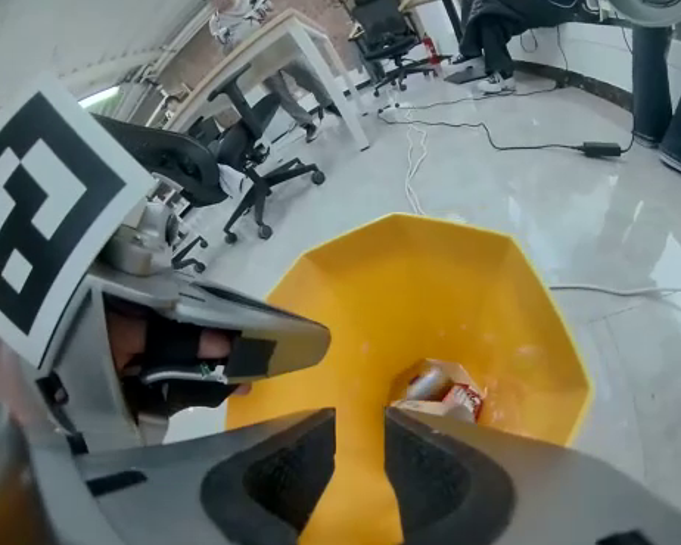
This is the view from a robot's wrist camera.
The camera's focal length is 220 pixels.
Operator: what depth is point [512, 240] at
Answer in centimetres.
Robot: Somewhere near 11.1 centimetres.
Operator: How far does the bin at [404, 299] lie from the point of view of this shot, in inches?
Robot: It's about 9.4 inches away.
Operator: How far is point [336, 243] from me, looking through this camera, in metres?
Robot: Approximately 0.196 metres.
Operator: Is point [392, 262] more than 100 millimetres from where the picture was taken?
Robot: yes
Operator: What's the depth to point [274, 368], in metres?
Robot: 0.114 metres, roughly.
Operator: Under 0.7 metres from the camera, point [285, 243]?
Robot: no
